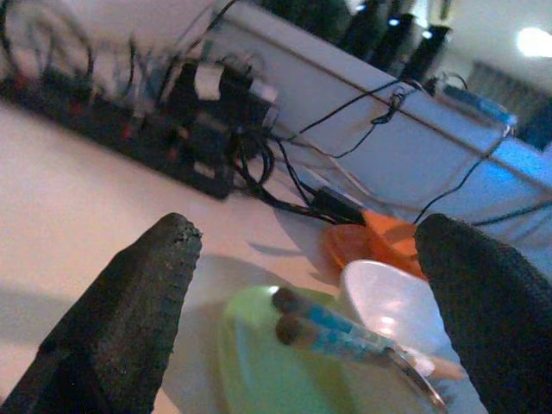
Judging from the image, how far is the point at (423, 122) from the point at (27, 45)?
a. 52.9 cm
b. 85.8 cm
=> a.
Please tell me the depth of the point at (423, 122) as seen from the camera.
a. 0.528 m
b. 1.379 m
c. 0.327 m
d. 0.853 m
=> a.
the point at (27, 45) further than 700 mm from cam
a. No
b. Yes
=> a.
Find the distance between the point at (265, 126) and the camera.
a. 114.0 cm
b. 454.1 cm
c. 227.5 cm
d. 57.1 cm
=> d.
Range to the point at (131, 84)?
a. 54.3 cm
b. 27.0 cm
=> a.
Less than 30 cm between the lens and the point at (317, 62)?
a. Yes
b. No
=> b.
